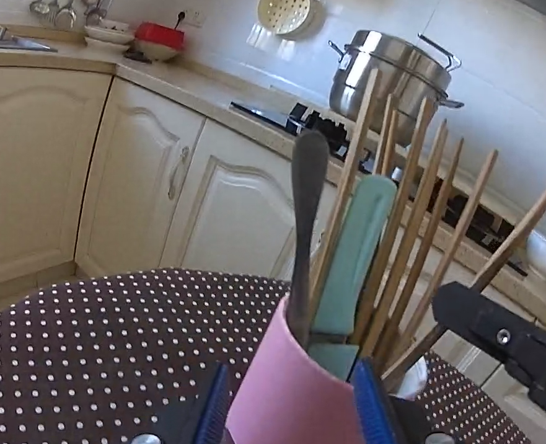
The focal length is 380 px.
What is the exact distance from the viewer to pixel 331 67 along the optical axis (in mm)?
1279

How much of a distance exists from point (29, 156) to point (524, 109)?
145.6 cm

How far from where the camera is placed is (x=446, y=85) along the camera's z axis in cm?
85.6

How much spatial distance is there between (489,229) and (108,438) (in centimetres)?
90.8

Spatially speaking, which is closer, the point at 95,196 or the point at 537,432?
the point at 537,432

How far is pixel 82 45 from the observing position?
1225mm

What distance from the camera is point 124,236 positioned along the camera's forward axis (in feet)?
3.506

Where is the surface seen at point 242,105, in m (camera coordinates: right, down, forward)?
(-0.075, -0.287, 0.907)

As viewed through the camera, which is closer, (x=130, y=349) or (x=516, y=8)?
(x=130, y=349)

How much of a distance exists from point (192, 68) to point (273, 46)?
39.1cm

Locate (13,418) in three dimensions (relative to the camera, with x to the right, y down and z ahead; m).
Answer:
(-0.148, 0.103, 0.155)

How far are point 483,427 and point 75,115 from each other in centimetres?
115.3

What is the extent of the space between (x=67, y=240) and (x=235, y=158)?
2.392ft

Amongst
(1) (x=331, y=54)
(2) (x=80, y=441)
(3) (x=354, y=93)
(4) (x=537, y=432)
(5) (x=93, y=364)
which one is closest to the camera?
(2) (x=80, y=441)

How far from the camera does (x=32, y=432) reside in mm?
155

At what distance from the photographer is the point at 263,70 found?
4.649ft

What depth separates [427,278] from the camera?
0.660 meters

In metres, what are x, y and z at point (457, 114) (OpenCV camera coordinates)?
(0.577, -0.359, 1.081)

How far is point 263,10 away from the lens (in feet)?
4.312

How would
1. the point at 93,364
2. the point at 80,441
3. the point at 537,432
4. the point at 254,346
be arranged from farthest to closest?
the point at 537,432
the point at 254,346
the point at 93,364
the point at 80,441

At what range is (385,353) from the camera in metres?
0.184

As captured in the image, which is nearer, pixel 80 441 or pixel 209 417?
pixel 209 417

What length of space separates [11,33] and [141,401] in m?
1.448
